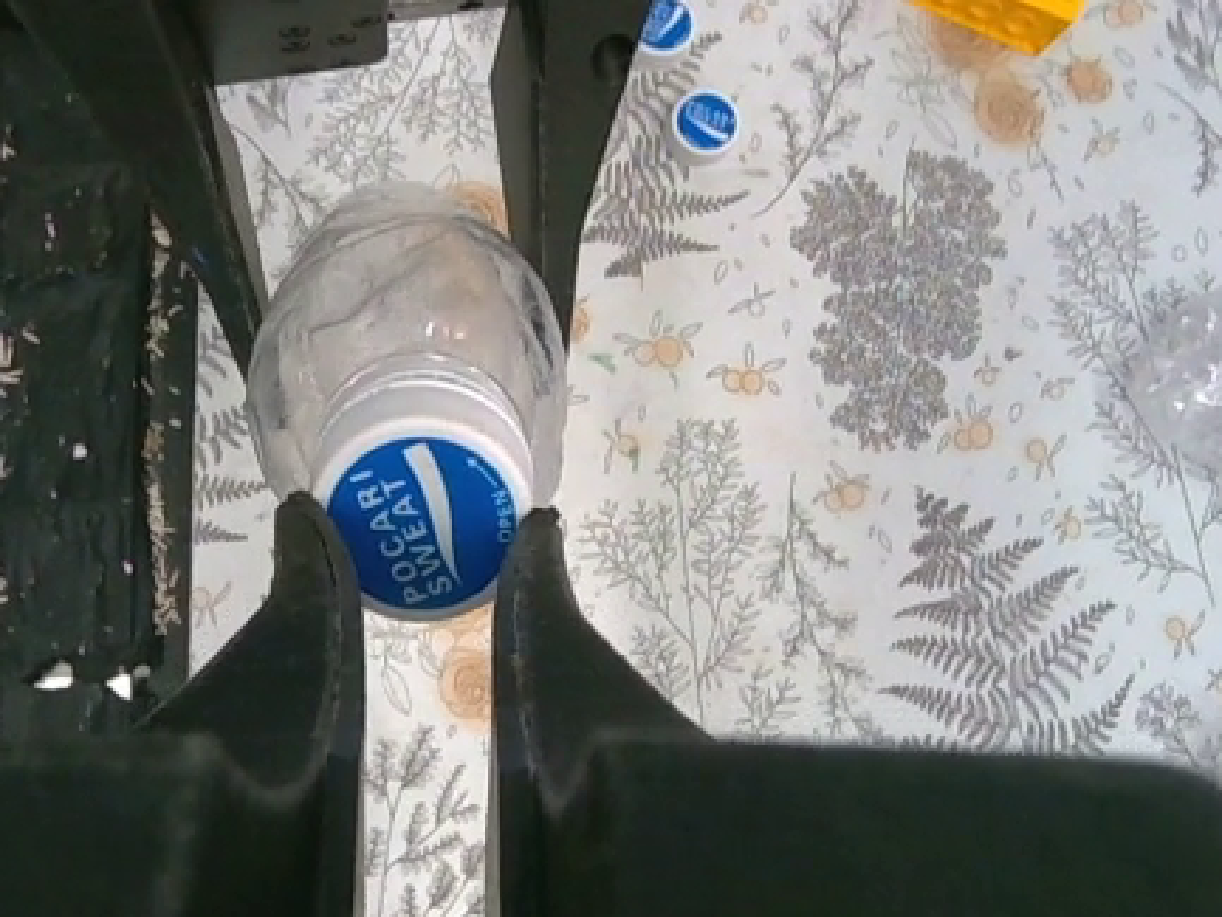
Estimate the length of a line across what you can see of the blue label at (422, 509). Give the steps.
Actual size ≈ 2.3 cm
Edge pixels: (393, 440), (462, 601)
Size in pixels = √((462 - 393)² + (601 - 440)²) = 175 px
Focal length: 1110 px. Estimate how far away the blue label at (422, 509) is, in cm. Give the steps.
Distance from the camera = focal length × actual size / size in pixels = 1110 × 2.3 / 175 = 14.6 cm
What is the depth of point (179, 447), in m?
0.467
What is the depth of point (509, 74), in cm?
22.1
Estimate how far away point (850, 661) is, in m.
0.442
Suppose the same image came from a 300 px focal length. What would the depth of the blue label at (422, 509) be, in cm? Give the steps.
Distance from the camera = focal length × actual size / size in pixels = 300 × 2.3 / 175 = 3.9 cm
